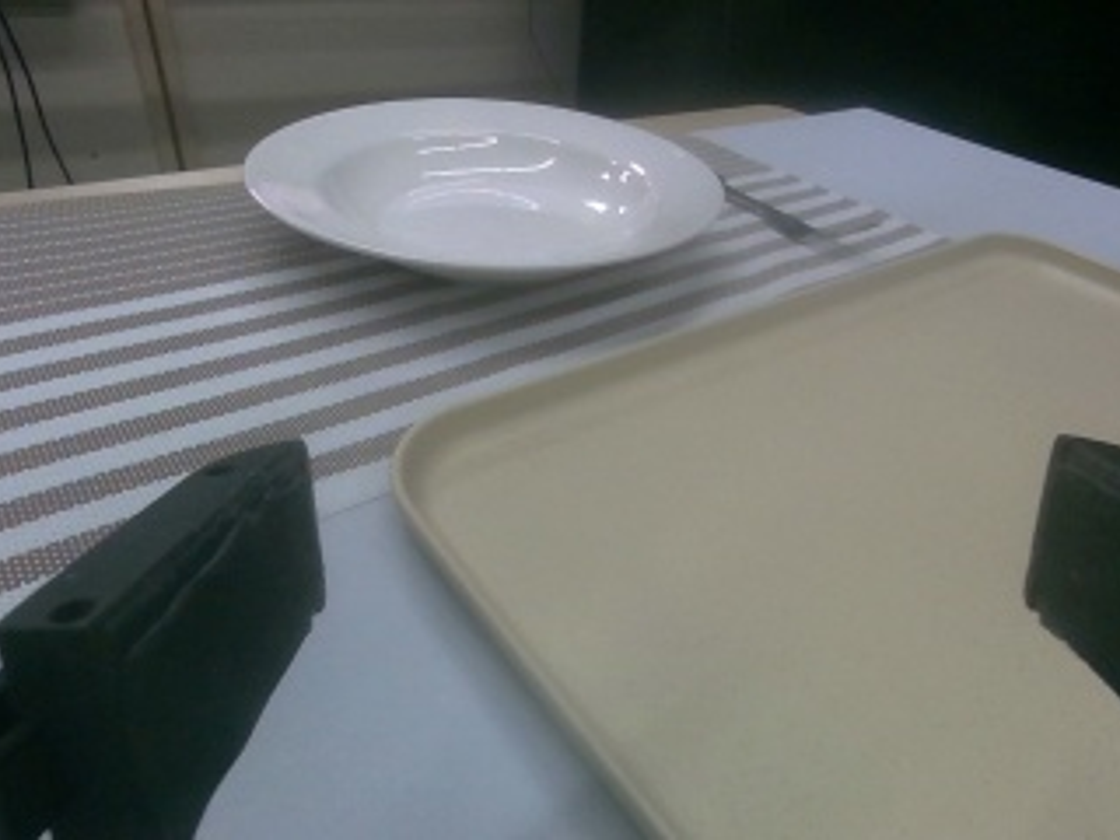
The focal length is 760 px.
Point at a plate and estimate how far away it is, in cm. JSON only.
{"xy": [467, 187], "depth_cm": 40.1}
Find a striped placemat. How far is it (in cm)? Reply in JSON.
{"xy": [145, 334], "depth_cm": 27.6}
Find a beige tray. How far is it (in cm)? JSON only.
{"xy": [722, 516], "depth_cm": 22.3}
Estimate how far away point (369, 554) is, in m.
0.202
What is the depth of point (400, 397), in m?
0.260
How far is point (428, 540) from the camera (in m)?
0.189
